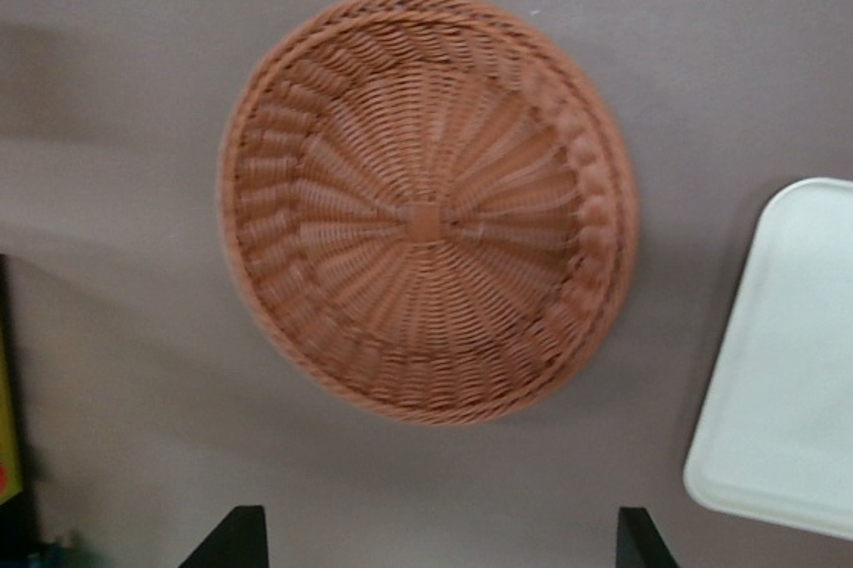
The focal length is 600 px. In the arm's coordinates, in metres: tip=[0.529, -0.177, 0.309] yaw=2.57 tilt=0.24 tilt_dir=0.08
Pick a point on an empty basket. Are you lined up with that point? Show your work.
Empty basket: pixel (428, 207)
Spot straight below the gripper: (546, 274)
Offset right in the picture ≈ -0.087 m
Offset up in the picture ≈ 0.049 m
Picture right, in the arm's axes = (cos(yaw), sin(yaw)) = (cos(2.57), sin(2.57)) = (-0.841, 0.541)
Picture up, in the arm's axes = (-sin(yaw), cos(yaw)) = (-0.541, -0.841)
Move = offset right × picture right + offset up × picture up = -0.087 × (-0.841, 0.541) + 0.049 × (-0.541, -0.841) = (0.047, -0.088) m
Target = tip + move = (0.529, -0.177) + (0.047, -0.088) = (0.576, -0.265) m
Length of the move = √(0.047² + (-0.088)²) = 0.100 m
Lined up (within 0.02 m)? 0.100 ≥ 0.02, so no
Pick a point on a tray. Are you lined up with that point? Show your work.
Tray: pixel (839, 362)
Spot straight below the gripper: (546, 274)
Offset right in the picture ≈ 0.215 m
Offset up in the picture ≈ -0.063 m
Picture right, in the arm's axes = (cos(yaw), sin(yaw)) = (cos(2.57), sin(2.57)) = (-0.841, 0.541)
Picture up, in the arm's axes = (-sin(yaw), cos(yaw)) = (-0.541, -0.841)
Move = offset right × picture right + offset up × picture up = 0.215 × (-0.841, 0.541) + (-0.063) × (-0.541, -0.841) = (-0.147, 0.169) m
Target = tip + move = (0.529, -0.177) + (-0.147, 0.169) = (0.382, -0.008) m
Length of the move = √((-0.147)² + 0.169²) = 0.224 m
Lined up (within 0.02 m)? 0.224 ≥ 0.02, so no
